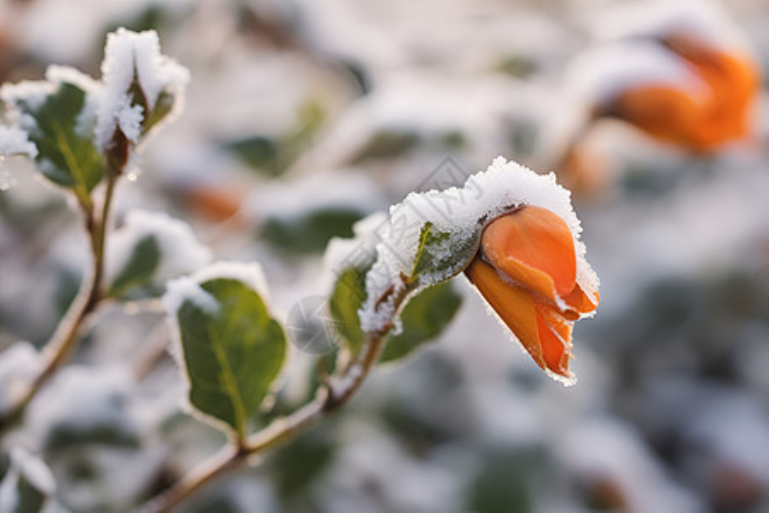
Question: Okay, and how long is the orange flower bud at (534,283)? No need to be exact. Spell it out.
Answer: Three centimetres

Question: Let me know the length of the frost-covered leaf at (226,341). No need to be exact. Spell it out.
Answer: Three centimetres

Question: Let's figure out how wide the frost-covered leaf at (226,341) is. No need to be exact. Spell it out.
Answer: Two centimetres

